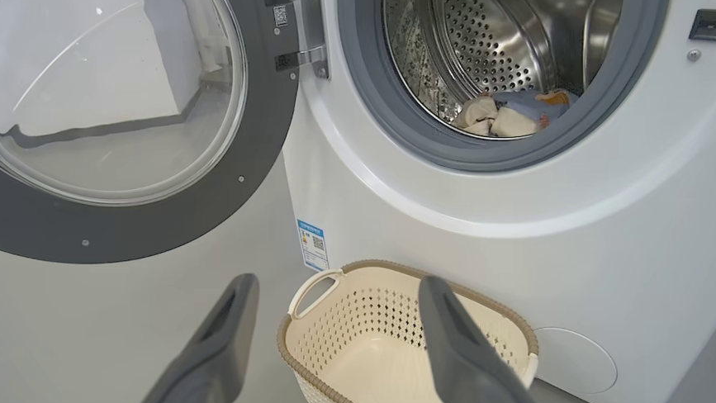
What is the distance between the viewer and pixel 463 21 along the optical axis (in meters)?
0.654

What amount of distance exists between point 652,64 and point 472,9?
0.377m

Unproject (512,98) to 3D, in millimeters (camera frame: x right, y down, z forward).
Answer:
(205, -137, 560)

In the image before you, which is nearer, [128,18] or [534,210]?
[128,18]

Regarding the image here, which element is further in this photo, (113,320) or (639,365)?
(113,320)

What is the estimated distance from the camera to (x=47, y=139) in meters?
0.354

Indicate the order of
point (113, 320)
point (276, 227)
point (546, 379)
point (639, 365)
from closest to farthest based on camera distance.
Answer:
point (639, 365) < point (546, 379) < point (113, 320) < point (276, 227)

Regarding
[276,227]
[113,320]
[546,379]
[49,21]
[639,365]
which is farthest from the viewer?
[276,227]

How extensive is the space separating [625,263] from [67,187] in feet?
1.793

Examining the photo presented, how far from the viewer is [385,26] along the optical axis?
0.514 metres

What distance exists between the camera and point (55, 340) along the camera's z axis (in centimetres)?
64.0

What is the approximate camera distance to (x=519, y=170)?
438 mm

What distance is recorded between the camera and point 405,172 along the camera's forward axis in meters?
0.522

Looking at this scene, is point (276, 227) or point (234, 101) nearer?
point (234, 101)

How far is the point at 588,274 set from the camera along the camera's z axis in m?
0.415

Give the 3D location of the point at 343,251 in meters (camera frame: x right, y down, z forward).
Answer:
(-0.023, 0.082, 0.656)

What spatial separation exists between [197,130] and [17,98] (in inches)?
6.45

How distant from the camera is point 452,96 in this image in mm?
627

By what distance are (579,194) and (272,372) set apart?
0.457 m

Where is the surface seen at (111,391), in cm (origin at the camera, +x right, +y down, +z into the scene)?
(-36.4, 28.1, 55.0)

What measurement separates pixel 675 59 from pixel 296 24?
36.1 centimetres

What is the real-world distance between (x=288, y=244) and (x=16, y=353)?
0.519 meters

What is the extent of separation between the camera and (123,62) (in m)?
0.369
